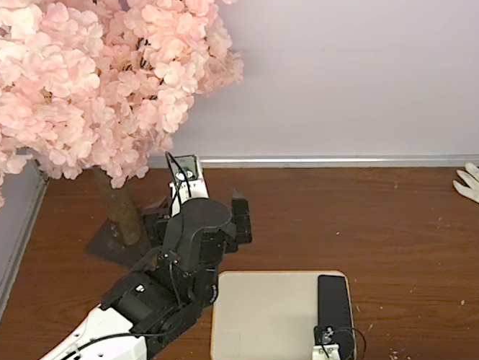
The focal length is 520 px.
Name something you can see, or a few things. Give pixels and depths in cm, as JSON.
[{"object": "pink cherry blossom tree", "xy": [63, 36], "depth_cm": 55.8}]
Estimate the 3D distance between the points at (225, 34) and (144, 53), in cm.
18.3
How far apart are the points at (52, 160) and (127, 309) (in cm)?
28.8
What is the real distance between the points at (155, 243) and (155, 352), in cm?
20.1
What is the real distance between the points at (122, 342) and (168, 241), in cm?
11.2
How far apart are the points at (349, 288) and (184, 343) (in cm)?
50.5
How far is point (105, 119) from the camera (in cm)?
71.3
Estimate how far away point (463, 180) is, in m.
1.198
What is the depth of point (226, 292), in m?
1.012
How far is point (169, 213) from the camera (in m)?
0.678
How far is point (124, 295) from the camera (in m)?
0.545
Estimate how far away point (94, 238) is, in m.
1.113
